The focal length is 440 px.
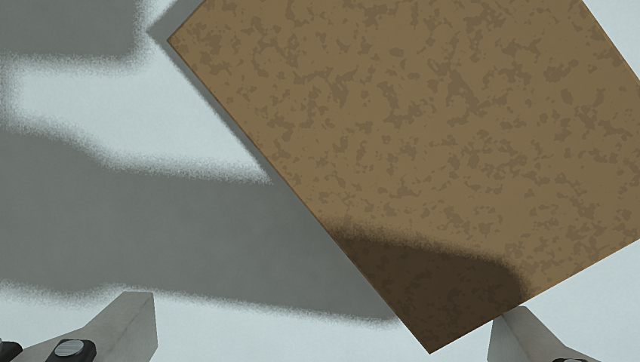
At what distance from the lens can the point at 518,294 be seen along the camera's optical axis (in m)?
0.093

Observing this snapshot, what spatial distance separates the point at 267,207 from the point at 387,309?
48 mm

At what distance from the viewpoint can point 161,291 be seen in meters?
0.148

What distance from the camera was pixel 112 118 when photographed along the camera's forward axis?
0.134 meters

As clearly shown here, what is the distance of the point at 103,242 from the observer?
14.7 centimetres

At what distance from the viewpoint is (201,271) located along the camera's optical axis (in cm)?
14.3

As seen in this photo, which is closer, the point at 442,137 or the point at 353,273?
the point at 442,137

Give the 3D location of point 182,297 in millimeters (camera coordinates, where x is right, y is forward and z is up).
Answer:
(-46, 147, -39)

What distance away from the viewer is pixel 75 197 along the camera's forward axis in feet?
0.472

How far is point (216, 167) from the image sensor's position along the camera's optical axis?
0.432 ft

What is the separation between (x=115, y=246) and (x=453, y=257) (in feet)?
0.362

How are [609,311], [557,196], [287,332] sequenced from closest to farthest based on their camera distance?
1. [557,196]
2. [609,311]
3. [287,332]

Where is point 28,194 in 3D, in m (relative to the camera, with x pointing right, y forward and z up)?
(-0.098, 0.147, -0.004)

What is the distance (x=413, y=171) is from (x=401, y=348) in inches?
2.82

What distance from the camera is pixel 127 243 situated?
14.5 cm

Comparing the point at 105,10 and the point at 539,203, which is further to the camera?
the point at 105,10

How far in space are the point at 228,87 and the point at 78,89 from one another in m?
0.068
